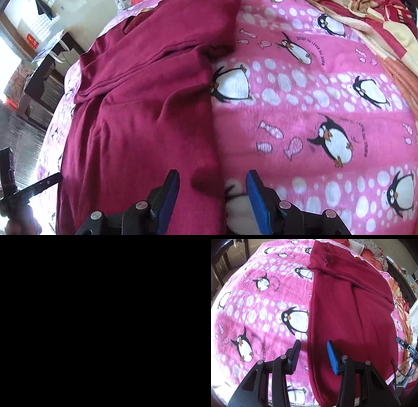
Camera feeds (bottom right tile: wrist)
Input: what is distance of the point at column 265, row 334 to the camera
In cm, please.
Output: Roughly 11.6 centimeters from the viewpoint.
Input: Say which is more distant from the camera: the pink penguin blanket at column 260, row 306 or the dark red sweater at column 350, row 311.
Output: The dark red sweater sits farther back.
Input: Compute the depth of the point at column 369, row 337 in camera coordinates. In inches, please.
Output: 6.0 inches, roughly.
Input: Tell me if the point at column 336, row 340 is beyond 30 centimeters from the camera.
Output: no
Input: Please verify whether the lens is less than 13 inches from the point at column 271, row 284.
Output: yes
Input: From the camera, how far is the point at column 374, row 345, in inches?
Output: The point at column 374, row 345 sits about 5.8 inches away.
